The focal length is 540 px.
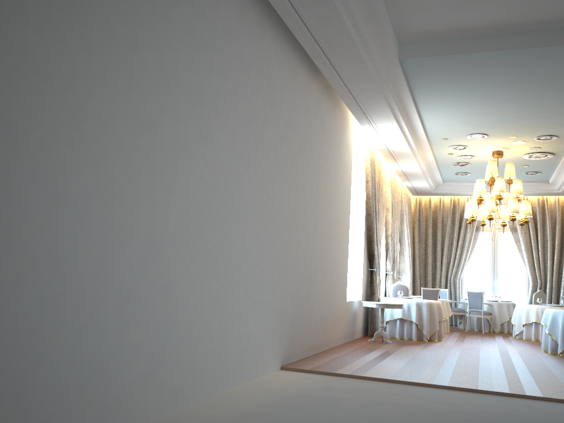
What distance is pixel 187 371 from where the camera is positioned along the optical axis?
4.72m

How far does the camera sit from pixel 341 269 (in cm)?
981

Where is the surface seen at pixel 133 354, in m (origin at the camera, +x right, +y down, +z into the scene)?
(-1.09, 1.06, 4.00)

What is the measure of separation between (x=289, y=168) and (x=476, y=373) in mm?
3714

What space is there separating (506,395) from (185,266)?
389 cm

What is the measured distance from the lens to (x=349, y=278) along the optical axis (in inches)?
458

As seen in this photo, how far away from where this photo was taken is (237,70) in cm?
562

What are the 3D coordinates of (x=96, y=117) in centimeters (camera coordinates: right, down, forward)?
(-123, -62, 359)

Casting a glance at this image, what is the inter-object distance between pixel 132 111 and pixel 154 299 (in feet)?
4.74

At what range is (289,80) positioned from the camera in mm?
7127

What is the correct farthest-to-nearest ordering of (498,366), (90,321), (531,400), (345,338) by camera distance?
1. (345,338)
2. (498,366)
3. (531,400)
4. (90,321)

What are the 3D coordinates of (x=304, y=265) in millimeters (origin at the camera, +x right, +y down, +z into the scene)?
(325, 783, 7794)

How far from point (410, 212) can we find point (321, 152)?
927cm

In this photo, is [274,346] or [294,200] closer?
[274,346]

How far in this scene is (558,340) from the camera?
33.6 ft

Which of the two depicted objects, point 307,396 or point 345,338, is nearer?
point 307,396

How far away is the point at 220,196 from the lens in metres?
5.29

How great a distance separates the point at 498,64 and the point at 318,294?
169 inches

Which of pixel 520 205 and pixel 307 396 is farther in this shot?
pixel 520 205

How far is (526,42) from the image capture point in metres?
7.19

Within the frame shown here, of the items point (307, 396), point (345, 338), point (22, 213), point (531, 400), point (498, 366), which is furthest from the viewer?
point (345, 338)

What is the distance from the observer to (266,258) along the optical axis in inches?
252

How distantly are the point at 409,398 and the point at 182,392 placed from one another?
2368mm
